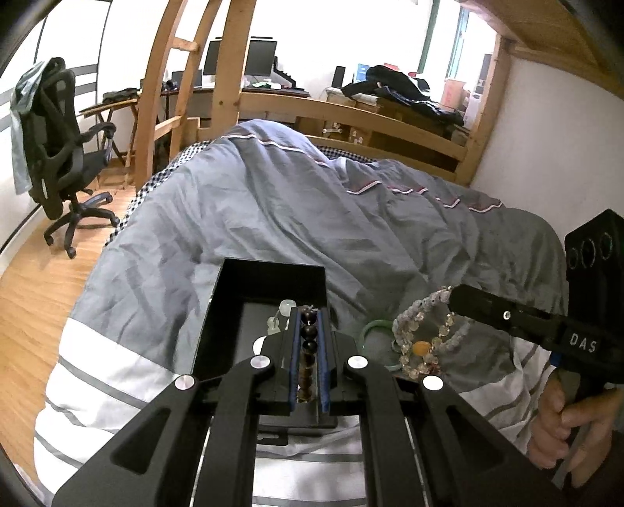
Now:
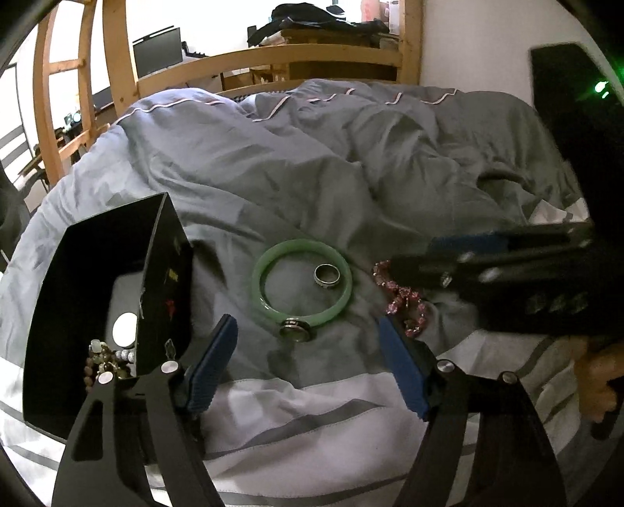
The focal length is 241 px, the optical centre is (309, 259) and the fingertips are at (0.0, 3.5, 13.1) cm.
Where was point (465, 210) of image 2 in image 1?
[477, 325]
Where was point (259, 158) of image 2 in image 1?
[372, 254]
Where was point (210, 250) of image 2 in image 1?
[334, 311]
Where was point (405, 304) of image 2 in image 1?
[433, 370]
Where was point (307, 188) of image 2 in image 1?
[396, 288]
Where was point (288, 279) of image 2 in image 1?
[377, 342]
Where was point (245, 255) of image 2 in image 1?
[355, 321]
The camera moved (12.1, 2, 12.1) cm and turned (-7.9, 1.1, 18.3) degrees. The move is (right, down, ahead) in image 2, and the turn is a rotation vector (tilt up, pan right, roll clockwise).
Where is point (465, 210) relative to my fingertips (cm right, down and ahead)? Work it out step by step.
Match in image 1: (477, 325)
Lens distortion: too large to triangulate
Depth by eye ≈ 17.5 cm
Right of the camera ≈ 13.6 cm
Down from the camera ≈ -4.4 cm
From the fingertips = (right, down, depth) − fingertips = (13.6, -4.4, 17.5) − (0.0, 3.5, 13.1) = (13.6, -7.9, 4.4) cm
Would the fingertips close on that exact spot? no
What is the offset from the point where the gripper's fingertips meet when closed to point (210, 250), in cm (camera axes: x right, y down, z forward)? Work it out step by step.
Match in image 1: (334, 311)
Lens distortion: small
With the camera's turn undone = (334, 311) rotated by (7.9, -1.1, -18.3) degrees = (339, 268)
Parallax in x = 339 − 210 = 129 px
Pixels from centre = 339 − 309 = 30 px
Depth = (focal length × move right − pixels from centre × move ahead) ÷ parallax = (241 × 12.1 − 30 × 12.1) ÷ 129 = (2916.1 − 363) ÷ 129 = 2553.1 ÷ 129 = 19.8 cm
Right of the camera ≈ -8.6 cm
Down from the camera ≈ -0.8 cm
From the fingertips = (right, down, depth) − fingertips = (-8.6, -0.8, 19.8) − (0.0, 3.5, 13.1) = (-8.6, -4.3, 6.7) cm
Would the fingertips close on that exact spot? no
